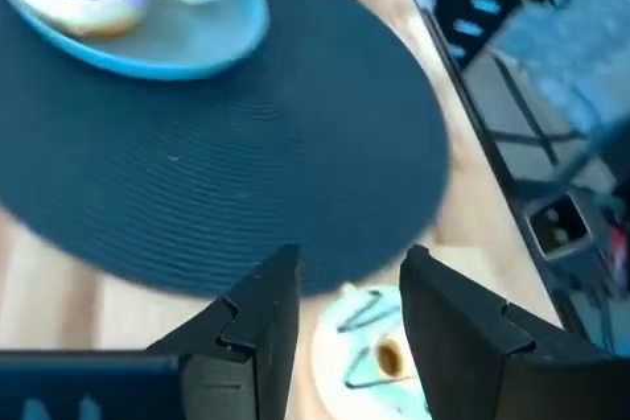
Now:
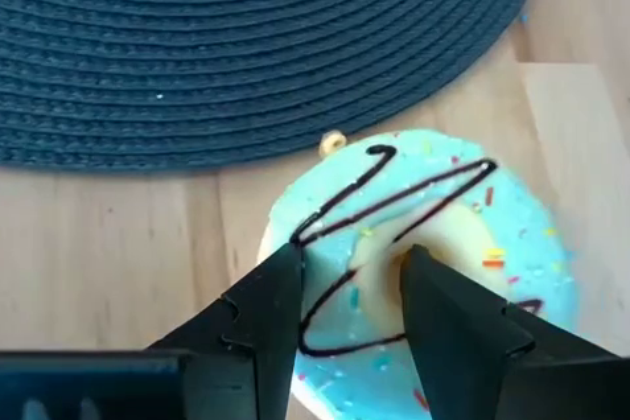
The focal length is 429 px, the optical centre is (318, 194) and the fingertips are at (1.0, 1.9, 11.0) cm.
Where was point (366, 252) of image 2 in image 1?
[372, 341]
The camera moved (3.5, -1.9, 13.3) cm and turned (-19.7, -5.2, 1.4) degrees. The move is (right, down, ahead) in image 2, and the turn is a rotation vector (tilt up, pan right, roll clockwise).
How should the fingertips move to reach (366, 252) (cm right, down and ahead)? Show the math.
Match in image 1: (372, 341)
Lens distortion: small
With the camera's turn undone = (372, 341) rotated by (19.7, 5.2, -1.4) degrees = (410, 187)
Disparity in y = 187 - 252 = -65 px
Pixels from centre = 187 - 194 = -7 px
Depth = (focal length * move down - pixels from centre * move ahead) / disparity = (429 * (-1.9) - (-7) * 13.3) / (-65) = (-815.1 - (-93.1)) / (-65) = -722 / (-65) = 11.1 cm
Right of the camera = (x - centre x) * depth / focal length = (366 - 318) * 11.1 / 429 = 1.2 cm
Down from the camera = (y - centre y) * depth / focal length = (252 - 194) * 11.1 / 429 = 1.5 cm
Offset = (right, down, depth) - fingertips = (1.2, 1.5, 11.1) - (1.0, 1.9, 11.0) = (0.2, -0.4, 0.1) cm
Between the fingers? yes
